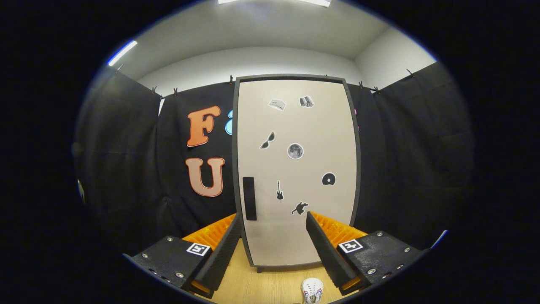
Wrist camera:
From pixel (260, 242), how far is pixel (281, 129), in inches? 16.0 inches.
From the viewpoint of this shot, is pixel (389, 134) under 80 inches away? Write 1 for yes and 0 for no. 1
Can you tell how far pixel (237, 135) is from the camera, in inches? 14.6 inches.
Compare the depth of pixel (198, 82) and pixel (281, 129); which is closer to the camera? Pixel (281, 129).
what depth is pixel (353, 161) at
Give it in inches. 14.0 inches.
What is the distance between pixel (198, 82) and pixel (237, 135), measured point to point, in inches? 41.9 inches.
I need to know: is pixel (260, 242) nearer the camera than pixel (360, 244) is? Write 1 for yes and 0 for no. 0
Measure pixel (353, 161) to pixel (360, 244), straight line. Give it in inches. 13.7 inches.
